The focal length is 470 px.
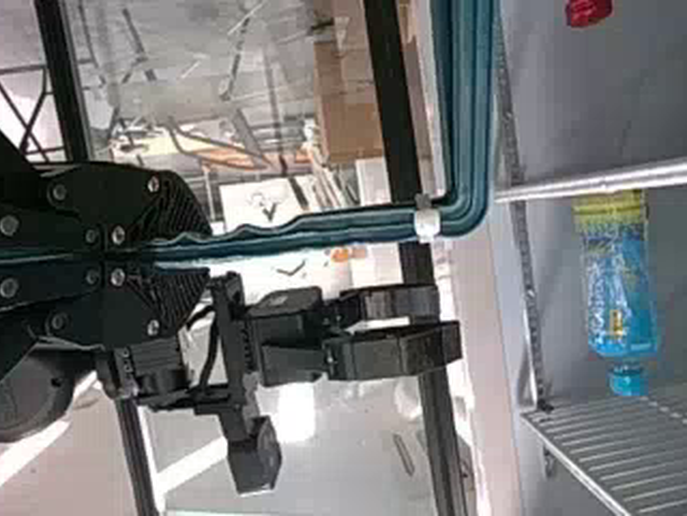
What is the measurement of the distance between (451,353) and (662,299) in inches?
18.50

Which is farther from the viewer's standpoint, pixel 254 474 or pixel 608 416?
pixel 608 416

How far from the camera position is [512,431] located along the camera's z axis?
62.2 centimetres

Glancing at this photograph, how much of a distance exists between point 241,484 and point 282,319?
151mm

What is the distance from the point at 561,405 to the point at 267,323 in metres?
0.467

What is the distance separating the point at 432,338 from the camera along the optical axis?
0.301 meters

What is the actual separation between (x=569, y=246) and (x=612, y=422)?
9.05 inches

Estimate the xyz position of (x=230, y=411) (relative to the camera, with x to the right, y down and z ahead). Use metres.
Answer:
(-0.088, 0.121, 0.369)

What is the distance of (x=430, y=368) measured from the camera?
29.8cm

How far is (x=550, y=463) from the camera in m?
0.606

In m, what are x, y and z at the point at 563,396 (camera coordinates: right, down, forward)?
(0.293, 0.184, 0.609)

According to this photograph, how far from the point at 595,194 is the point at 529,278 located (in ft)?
0.643

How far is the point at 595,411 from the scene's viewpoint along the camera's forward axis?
23.41 inches

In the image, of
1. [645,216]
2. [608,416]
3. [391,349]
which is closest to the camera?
[391,349]

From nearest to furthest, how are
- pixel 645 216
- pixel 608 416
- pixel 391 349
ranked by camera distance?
pixel 391 349, pixel 645 216, pixel 608 416

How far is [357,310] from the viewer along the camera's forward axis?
0.368m

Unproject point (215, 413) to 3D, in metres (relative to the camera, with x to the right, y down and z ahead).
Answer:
(-0.101, 0.123, 0.371)

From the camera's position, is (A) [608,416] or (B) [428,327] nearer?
(B) [428,327]

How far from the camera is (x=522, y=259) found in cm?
59.1

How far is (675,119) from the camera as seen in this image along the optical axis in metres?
0.589

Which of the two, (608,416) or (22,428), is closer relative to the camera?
(22,428)

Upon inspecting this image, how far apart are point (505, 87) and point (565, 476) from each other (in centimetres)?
52.0

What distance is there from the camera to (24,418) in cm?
32.9
